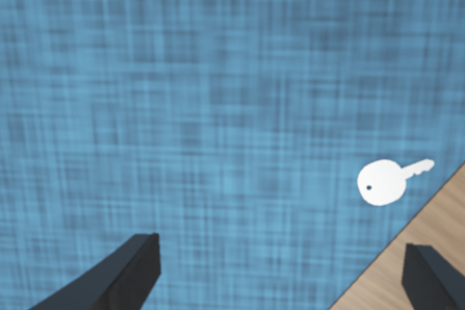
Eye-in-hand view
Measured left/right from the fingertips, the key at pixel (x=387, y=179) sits 0.061 m to the right.
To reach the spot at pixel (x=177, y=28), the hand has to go left.
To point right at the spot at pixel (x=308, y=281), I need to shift 0.017 m to the right and 0.073 m down.
